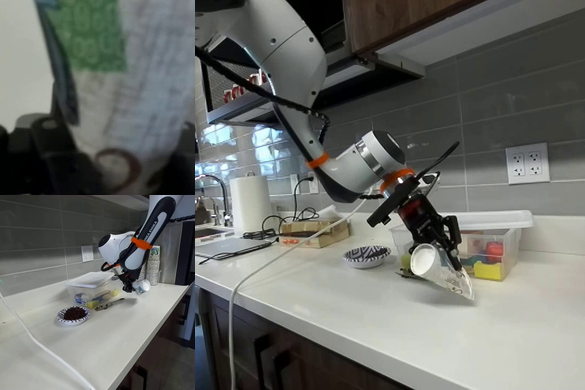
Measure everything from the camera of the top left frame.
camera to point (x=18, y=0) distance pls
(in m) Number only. 0.255
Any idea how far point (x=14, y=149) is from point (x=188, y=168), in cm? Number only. 4.6
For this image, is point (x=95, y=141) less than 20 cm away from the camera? Yes.
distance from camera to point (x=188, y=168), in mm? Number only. 106
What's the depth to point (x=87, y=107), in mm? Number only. 114
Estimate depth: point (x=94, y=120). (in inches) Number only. 4.5
